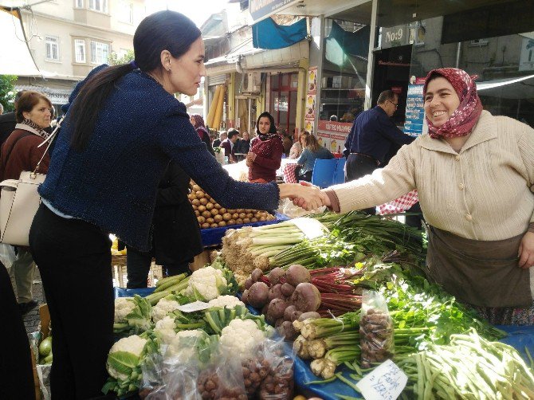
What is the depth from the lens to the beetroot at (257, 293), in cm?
246.5
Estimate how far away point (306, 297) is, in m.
2.195
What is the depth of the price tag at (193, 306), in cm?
227.1
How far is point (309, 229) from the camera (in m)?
3.446
